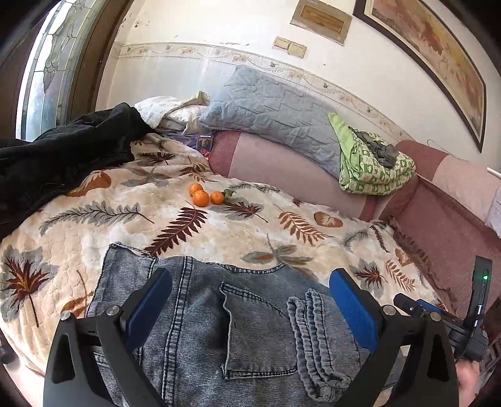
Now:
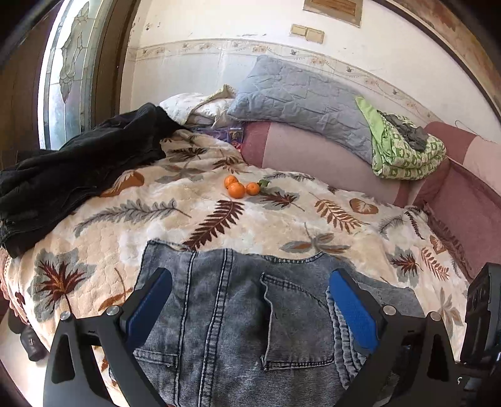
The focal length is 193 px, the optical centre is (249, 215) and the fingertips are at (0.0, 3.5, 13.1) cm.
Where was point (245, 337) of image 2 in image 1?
[204, 345]
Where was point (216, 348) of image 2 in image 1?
[176, 356]
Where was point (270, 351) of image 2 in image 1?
[230, 360]
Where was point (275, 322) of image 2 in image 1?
[234, 331]
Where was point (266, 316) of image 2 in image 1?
[226, 325]
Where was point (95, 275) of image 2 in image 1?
[57, 276]
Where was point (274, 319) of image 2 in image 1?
[233, 328]
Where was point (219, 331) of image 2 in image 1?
[178, 339]
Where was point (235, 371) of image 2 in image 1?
[196, 380]
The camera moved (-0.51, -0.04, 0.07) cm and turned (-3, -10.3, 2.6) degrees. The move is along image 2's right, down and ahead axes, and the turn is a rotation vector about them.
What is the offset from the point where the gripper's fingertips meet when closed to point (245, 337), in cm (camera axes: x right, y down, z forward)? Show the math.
Same point in image 1: (204, 345)
Lens distortion: too large to triangulate
Depth ~ 15.1 cm
Right of the camera ~ -0.4 cm
Down from the camera ~ 11.2 cm
From the fingertips = (right, down, depth) - fingertips = (-0.4, 11.2, 15.1) - (0.0, 3.5, 13.1) = (-0.4, 7.7, 2.0) cm
Between the fingers? no
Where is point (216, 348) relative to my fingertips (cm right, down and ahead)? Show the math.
Same point in image 1: (176, 356)
Lens distortion: too large to triangulate
Depth ~ 14.1 cm
Right of the camera ~ -2.9 cm
Down from the camera ~ 11.9 cm
From the fingertips = (right, down, depth) - fingertips = (-2.9, 11.9, 14.1) - (0.0, 3.5, 13.1) = (-2.9, 8.4, 1.0) cm
Between the fingers? no
